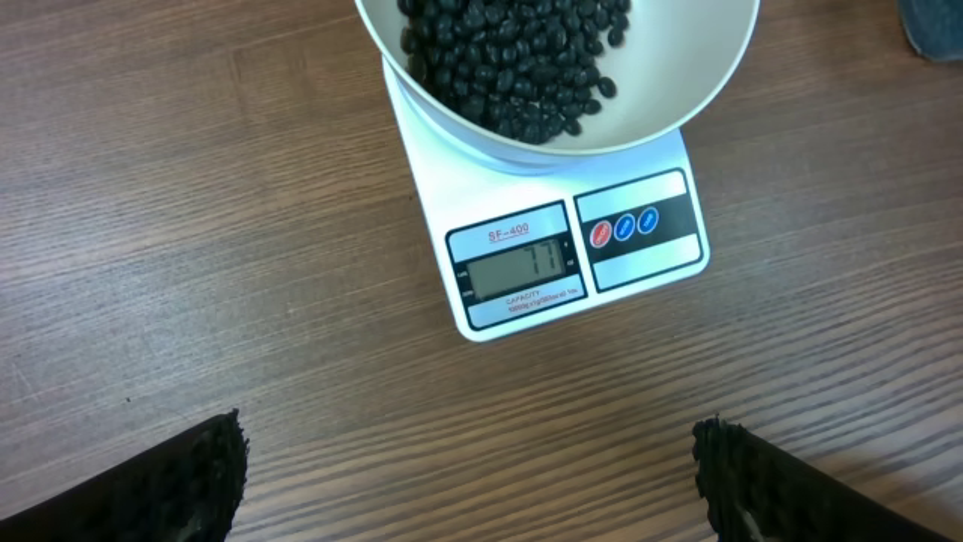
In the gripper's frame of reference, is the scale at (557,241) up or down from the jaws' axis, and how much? Down by 0.030 m
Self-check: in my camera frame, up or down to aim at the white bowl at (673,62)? Up
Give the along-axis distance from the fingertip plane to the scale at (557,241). ~0.175 m
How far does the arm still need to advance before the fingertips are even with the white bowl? ~0.184 m
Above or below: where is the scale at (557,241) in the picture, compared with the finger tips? Above
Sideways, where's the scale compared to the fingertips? Right by 0.041 m
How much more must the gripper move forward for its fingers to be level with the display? ~0.167 m
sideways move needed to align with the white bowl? Right by 0.092 m
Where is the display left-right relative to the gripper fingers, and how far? Right by 0.022 m
